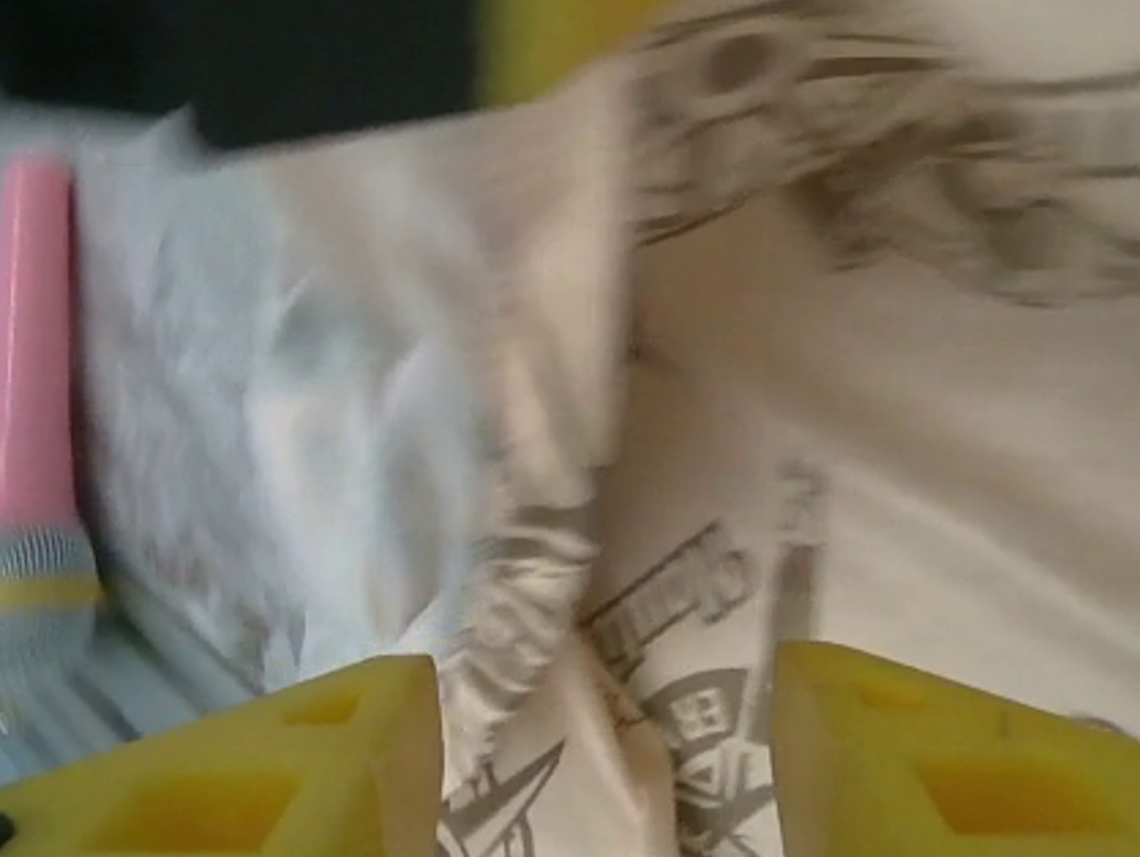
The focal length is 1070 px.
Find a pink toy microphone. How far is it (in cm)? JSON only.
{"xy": [12, 582], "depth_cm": 32.5}
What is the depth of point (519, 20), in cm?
9.4
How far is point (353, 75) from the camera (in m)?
0.10
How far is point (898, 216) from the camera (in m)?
0.20
